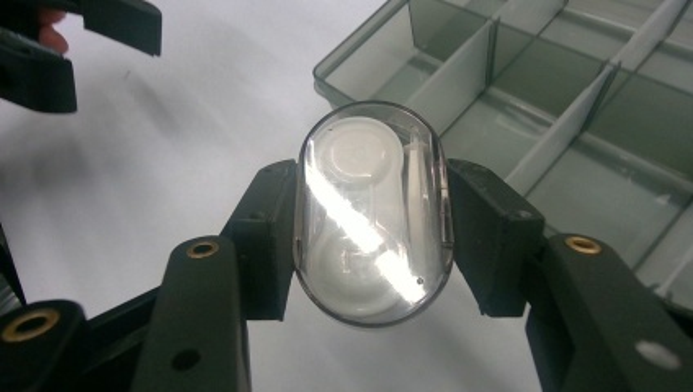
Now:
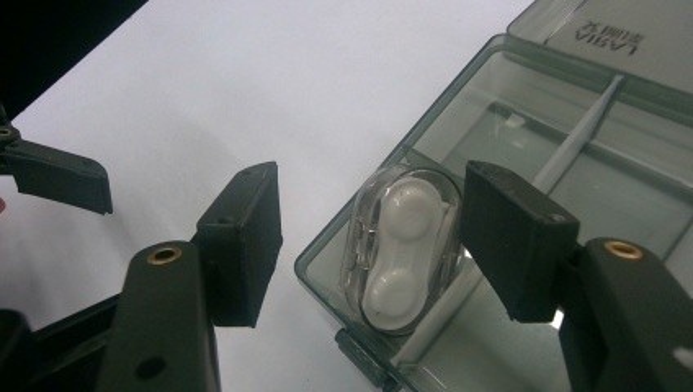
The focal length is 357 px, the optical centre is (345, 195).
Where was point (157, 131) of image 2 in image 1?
[189, 29]
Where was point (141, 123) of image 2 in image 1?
[174, 23]
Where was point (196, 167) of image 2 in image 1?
[225, 53]
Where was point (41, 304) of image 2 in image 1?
[82, 163]
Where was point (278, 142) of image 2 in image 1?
[299, 30]
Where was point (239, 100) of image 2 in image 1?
[265, 0]
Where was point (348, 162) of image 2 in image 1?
hidden
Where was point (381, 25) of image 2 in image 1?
out of view
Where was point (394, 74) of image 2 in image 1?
out of view
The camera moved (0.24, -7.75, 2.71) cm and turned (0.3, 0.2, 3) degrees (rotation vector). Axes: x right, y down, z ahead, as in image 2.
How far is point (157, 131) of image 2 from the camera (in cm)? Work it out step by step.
In image 1: (189, 29)
Lens distortion: small
Without the rotation = (189, 29) rotated by (-0.3, -0.2, -3) degrees = (179, 39)
Shift in y = 39 − 131 = -92 px
Pixels from centre = 39 − 195 = -156 px
Depth = (focal length × move down − pixels from centre × move ahead) ÷ shift = (357 × (-7.75) − (-156) × 2.71) ÷ (-92) = (-2766.75 − (-422.76)) ÷ (-92) = -2343.99 ÷ (-92) = 25.5 cm
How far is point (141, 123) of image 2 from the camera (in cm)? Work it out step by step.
In image 1: (174, 23)
Lens distortion: small
Without the rotation = (174, 23) rotated by (-0.3, -0.2, -3) degrees = (164, 34)
Shift in y = 34 − 123 = -89 px
Pixels from centre = 34 − 195 = -161 px
Depth = (focal length × move down − pixels from centre × move ahead) ÷ shift = (357 × (-7.75) − (-161) × 2.71) ÷ (-89) = (-2766.75 − (-436.31)) ÷ (-89) = -2330.44 ÷ (-89) = 26.2 cm
